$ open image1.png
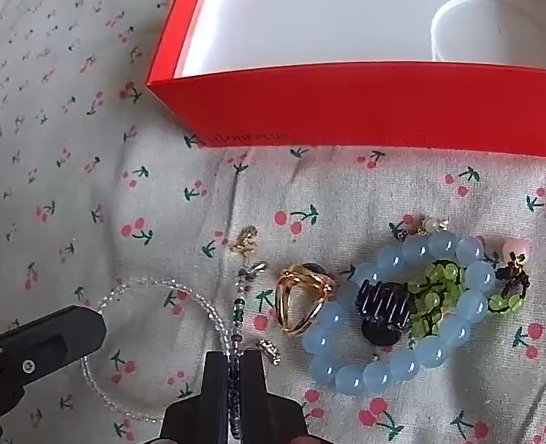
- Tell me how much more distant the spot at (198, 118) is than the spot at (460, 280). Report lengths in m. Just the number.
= 0.038
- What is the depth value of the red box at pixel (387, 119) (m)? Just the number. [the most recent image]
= 0.162
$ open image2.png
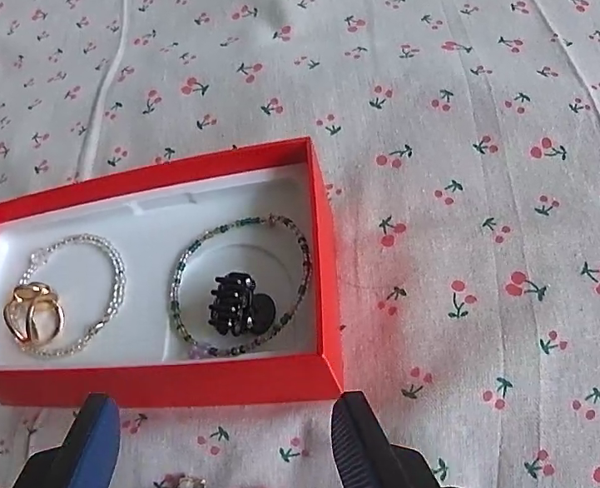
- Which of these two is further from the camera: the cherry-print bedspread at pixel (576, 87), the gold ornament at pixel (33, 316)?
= cherry-print bedspread
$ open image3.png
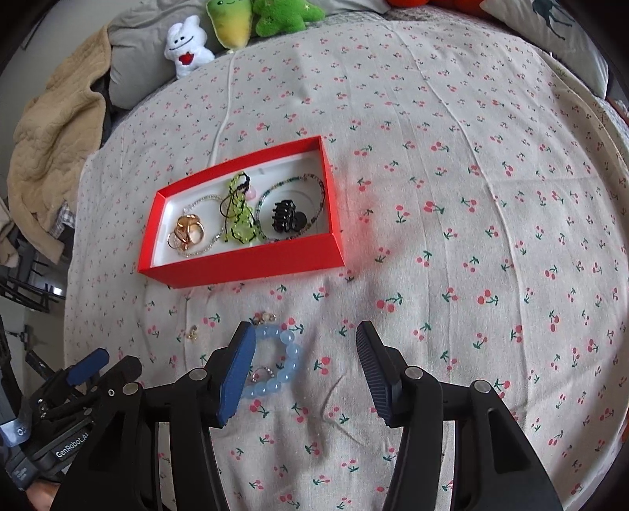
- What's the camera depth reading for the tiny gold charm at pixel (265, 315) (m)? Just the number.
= 0.194
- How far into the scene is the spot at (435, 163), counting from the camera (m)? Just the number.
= 0.193
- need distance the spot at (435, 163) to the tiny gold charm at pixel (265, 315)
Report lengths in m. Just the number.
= 0.209
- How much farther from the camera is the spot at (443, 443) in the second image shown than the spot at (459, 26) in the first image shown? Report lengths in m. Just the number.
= 0.027
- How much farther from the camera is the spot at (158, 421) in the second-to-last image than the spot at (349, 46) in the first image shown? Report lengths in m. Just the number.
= 0.047
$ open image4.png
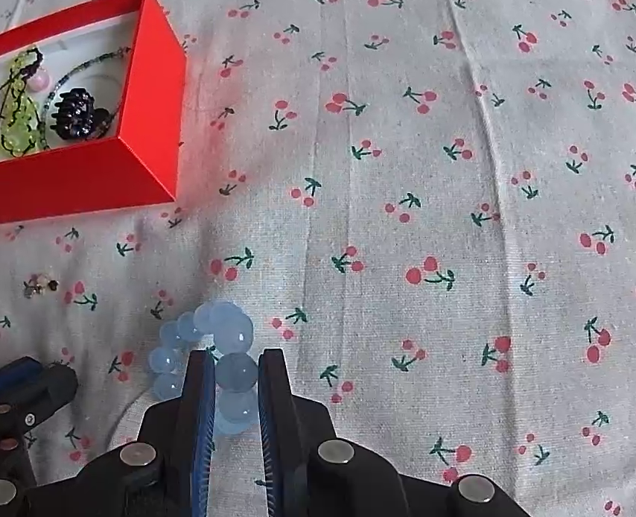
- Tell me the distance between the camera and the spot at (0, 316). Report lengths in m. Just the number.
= 0.196
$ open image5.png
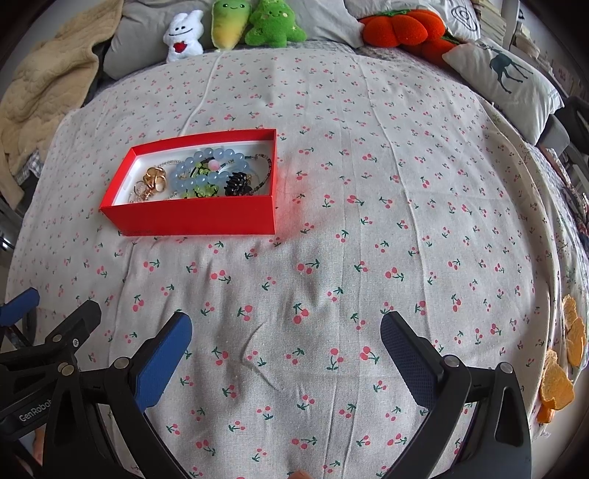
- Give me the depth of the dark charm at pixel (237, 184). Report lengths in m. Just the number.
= 0.184
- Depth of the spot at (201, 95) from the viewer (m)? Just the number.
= 0.329
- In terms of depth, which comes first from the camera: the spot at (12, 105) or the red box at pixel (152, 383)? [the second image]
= red box at pixel (152, 383)
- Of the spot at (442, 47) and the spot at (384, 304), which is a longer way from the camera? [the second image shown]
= spot at (442, 47)
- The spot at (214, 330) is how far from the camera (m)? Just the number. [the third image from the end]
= 0.206
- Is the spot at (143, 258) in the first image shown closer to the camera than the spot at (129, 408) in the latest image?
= No
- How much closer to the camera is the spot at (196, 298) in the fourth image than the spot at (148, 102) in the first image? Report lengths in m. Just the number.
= 0.049
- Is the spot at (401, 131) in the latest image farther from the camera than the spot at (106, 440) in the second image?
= Yes
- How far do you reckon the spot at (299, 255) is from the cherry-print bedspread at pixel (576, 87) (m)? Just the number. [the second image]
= 0.185
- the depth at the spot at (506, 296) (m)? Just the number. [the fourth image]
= 0.170
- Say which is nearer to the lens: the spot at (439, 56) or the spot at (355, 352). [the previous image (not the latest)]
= spot at (355, 352)
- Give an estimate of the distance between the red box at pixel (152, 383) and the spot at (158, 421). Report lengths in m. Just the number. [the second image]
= 0.039
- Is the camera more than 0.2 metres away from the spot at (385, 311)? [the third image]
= No
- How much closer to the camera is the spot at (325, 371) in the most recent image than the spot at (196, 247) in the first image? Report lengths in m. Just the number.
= 0.046
